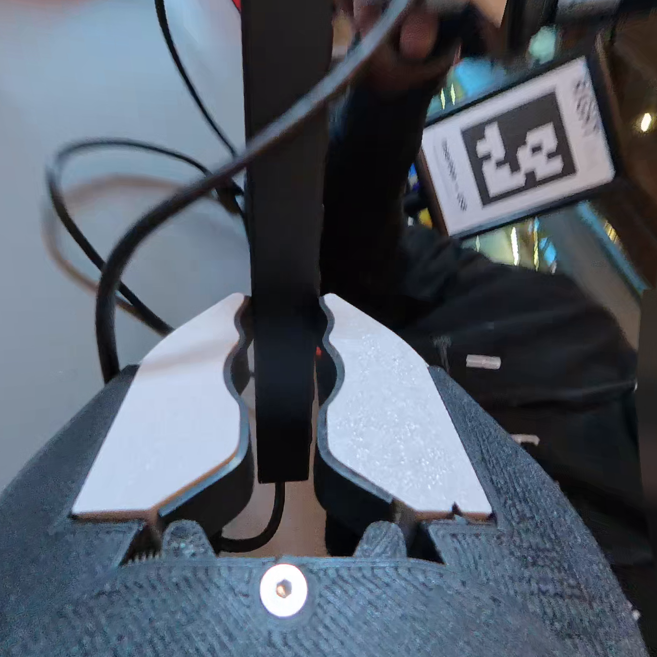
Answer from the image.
Find the depth of the long black USB hub near [286, 164]. Answer in centimeters. Roughly is fine. Tell me briefly.
=> Estimated at 10 cm.
Of pixel [334, 342] and the square marker tag near [518, 149], which is a longer way from the camera? Tell me briefly.
=> The square marker tag near [518, 149].
In three-dimensional space, how far apart are the long black USB hub near [286, 164] and the square marker tag near [518, 149] (centimeters)? Roughly is fine. Tell me briefly.
=> Straight line: 75 cm.
